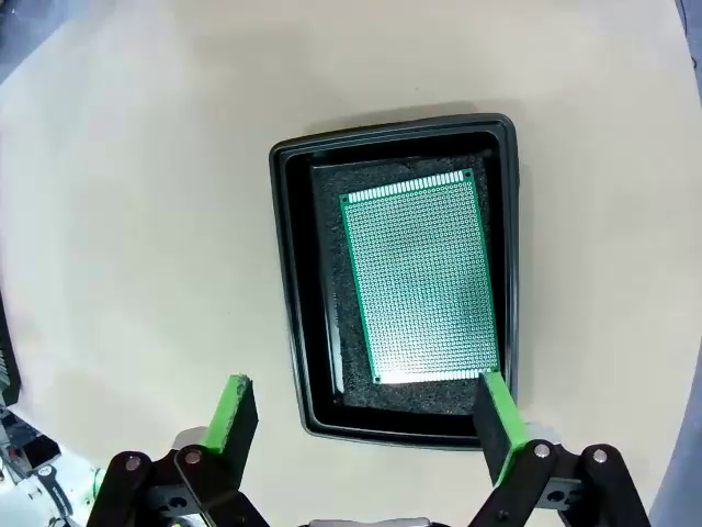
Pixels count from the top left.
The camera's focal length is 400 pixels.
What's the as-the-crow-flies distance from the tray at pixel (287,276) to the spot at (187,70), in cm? Around 19.2 cm.
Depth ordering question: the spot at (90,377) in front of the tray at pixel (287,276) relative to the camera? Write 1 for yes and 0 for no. 0
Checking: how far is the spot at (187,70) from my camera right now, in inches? Around 10.6 in.
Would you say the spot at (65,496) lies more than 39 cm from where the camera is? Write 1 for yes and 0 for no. 1
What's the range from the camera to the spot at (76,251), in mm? Around 357 mm.
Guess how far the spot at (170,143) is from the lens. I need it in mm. Around 286 mm.
